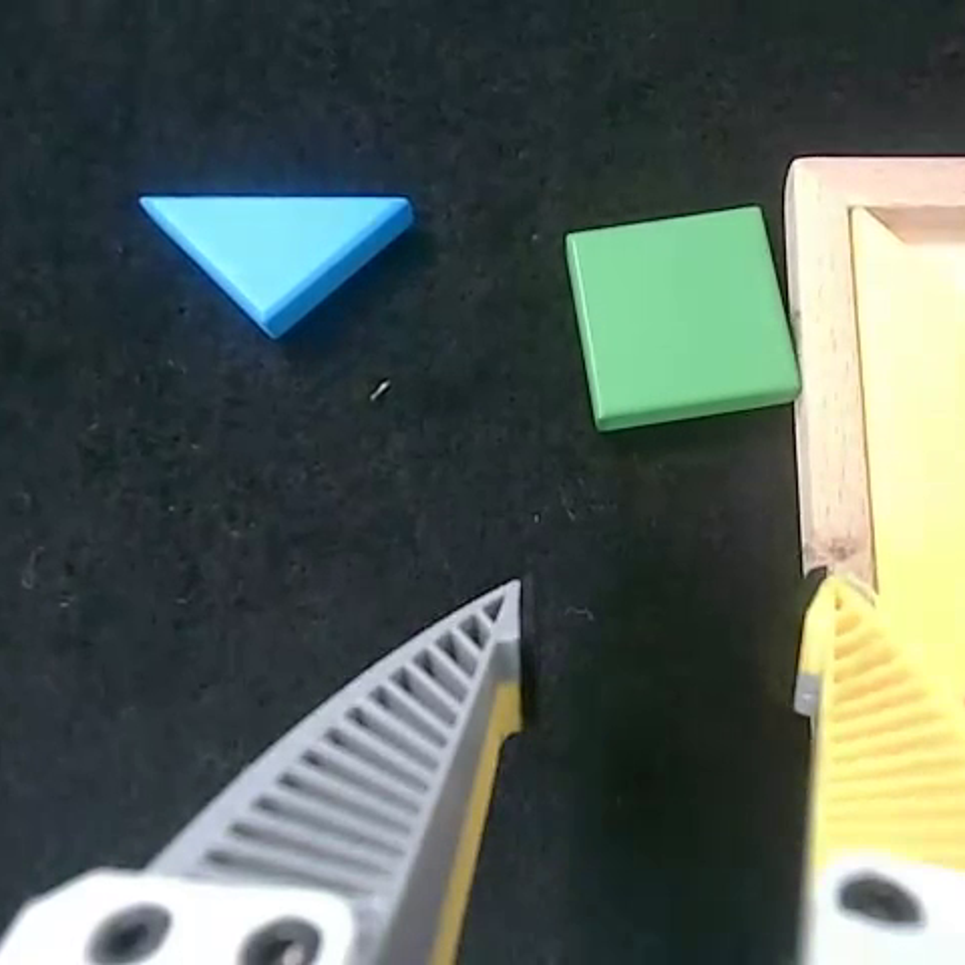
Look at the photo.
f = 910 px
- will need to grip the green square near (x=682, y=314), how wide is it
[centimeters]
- My estimate is 3.5 centimeters.
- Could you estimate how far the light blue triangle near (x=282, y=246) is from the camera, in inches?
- 6.3 inches, roughly.
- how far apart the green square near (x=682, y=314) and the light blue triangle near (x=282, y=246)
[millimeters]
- Just about 70 millimeters.
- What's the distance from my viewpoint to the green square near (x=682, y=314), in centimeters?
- Roughly 15.5 centimeters from the viewpoint.
